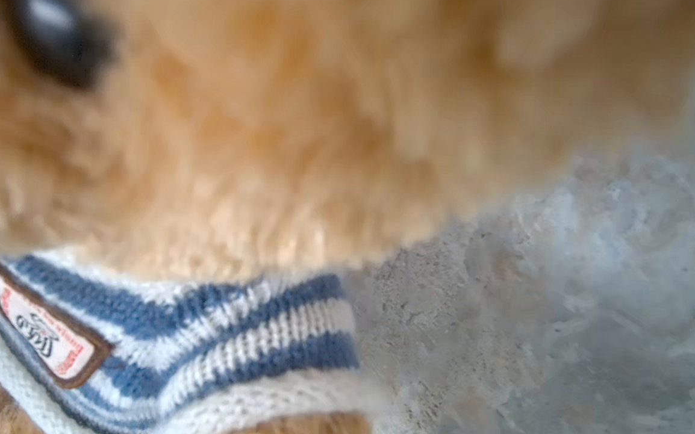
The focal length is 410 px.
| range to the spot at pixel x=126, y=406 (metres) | 0.093 |
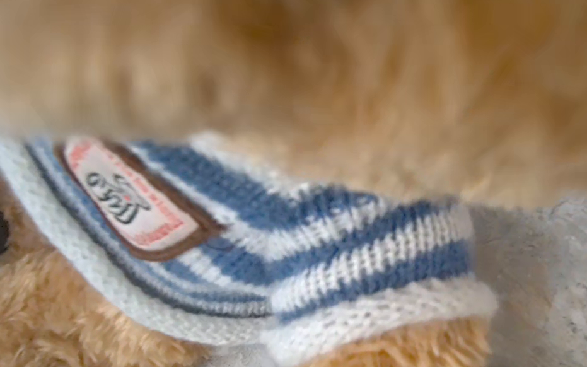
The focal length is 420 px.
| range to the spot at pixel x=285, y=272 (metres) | 0.089 |
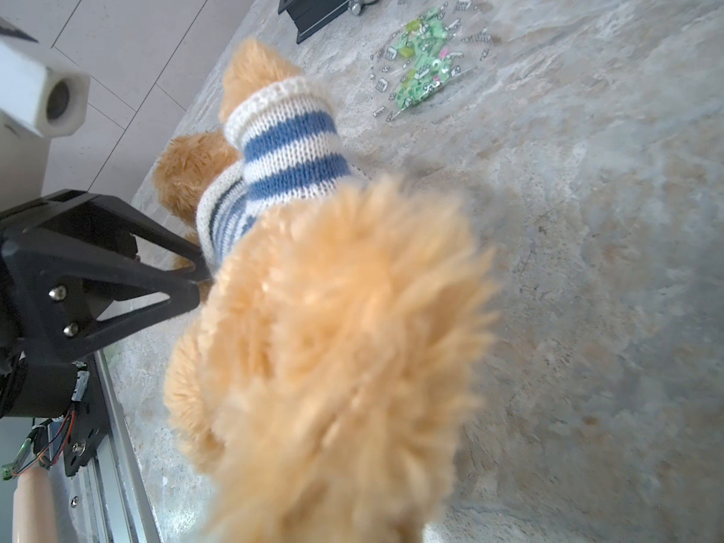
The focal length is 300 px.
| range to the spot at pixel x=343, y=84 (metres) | 0.335 |
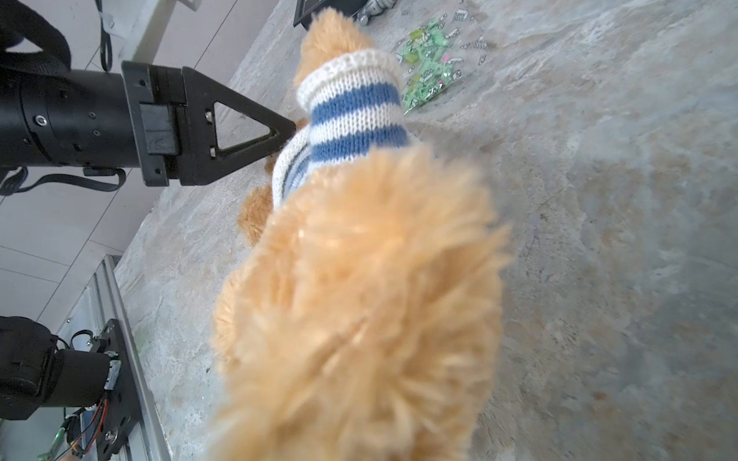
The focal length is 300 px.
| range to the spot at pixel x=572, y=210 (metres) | 0.187 |
